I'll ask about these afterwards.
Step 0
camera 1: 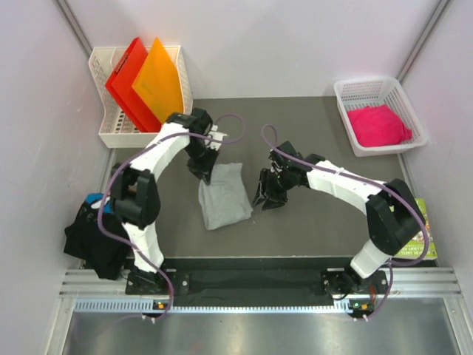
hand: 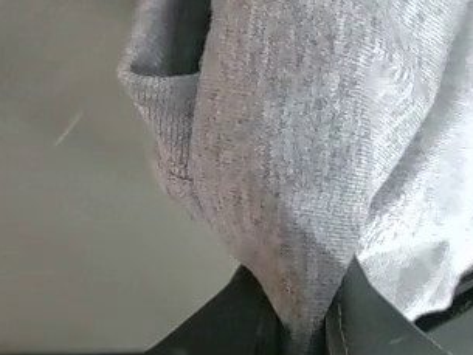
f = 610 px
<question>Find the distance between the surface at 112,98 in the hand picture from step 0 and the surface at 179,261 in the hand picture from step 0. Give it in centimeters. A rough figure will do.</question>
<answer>10 cm</answer>
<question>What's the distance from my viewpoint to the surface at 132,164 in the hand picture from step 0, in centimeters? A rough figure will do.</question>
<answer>25 cm</answer>
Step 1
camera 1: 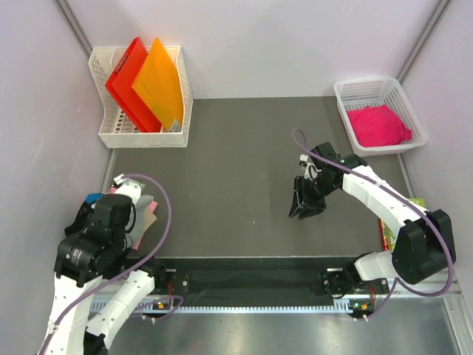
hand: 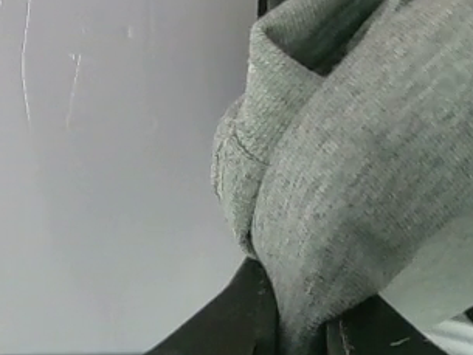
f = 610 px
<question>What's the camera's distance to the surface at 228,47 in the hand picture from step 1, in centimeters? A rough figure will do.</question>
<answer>41 cm</answer>
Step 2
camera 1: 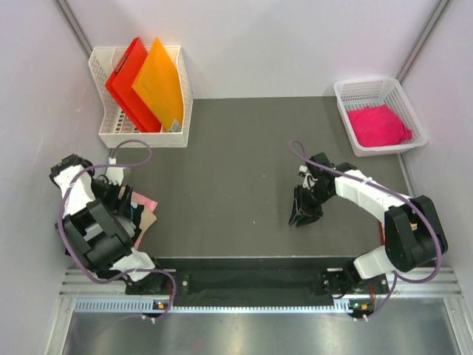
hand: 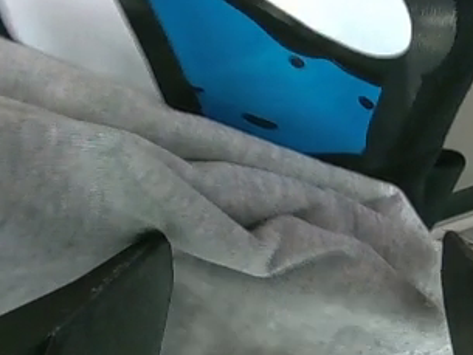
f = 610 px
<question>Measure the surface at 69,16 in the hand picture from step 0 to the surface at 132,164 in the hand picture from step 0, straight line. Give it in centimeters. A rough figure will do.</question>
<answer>7 cm</answer>
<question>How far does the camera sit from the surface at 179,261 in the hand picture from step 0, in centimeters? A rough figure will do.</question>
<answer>30 cm</answer>
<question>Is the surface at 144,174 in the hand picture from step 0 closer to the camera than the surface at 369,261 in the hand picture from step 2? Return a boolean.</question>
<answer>false</answer>
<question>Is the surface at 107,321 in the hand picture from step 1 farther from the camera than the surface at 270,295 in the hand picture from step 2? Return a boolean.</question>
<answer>true</answer>
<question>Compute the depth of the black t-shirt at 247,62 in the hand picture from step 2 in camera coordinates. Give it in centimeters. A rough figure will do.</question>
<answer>12 cm</answer>
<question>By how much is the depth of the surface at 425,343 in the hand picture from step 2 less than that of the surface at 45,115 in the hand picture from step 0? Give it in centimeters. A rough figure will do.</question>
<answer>7 cm</answer>
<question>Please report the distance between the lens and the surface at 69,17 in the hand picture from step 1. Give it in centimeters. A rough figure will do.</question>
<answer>34 cm</answer>
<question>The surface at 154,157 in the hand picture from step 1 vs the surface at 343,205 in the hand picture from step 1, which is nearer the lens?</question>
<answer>the surface at 343,205 in the hand picture from step 1</answer>
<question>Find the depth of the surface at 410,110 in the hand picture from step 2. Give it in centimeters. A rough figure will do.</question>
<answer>13 cm</answer>
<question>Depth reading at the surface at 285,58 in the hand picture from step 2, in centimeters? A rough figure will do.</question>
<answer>12 cm</answer>
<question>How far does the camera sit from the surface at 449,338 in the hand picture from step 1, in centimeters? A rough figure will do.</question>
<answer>39 cm</answer>
